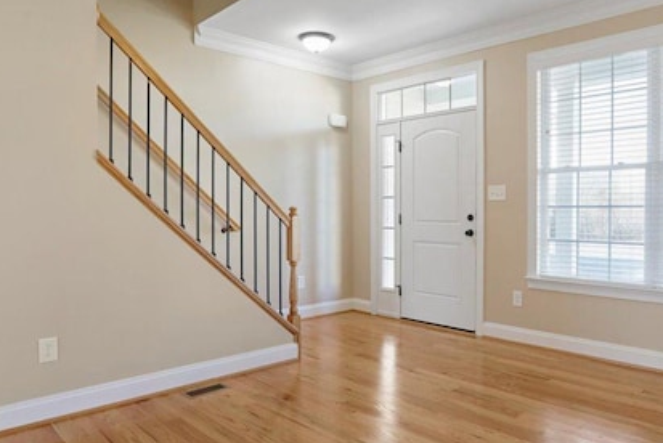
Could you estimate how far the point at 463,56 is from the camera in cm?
454

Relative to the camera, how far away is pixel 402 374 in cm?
348

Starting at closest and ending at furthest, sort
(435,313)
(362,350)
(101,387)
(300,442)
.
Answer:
(300,442)
(101,387)
(362,350)
(435,313)

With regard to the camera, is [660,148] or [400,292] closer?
[660,148]

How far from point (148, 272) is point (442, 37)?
126 inches

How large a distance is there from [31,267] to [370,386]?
2028 mm

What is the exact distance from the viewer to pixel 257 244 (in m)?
4.85

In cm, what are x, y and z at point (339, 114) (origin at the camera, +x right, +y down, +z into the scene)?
(10, -116, 552)

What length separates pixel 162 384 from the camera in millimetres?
3274

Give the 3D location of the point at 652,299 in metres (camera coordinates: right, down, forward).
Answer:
(2.25, 0.54, 3.42)

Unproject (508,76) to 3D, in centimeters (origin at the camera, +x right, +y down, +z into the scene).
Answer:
(151, -124, 420)

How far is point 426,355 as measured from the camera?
3921 millimetres

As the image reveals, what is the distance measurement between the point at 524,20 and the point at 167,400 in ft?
12.5

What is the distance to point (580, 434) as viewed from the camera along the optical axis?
252 cm

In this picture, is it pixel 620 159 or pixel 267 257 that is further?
pixel 267 257

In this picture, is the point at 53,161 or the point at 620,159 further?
the point at 620,159

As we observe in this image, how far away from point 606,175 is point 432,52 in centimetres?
201

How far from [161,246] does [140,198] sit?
0.32 metres

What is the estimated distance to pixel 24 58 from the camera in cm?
276

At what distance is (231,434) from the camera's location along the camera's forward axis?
266cm

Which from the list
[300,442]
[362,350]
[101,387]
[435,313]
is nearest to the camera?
[300,442]

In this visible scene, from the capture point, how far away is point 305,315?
17.2 ft

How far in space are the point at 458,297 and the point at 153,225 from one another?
2764 mm
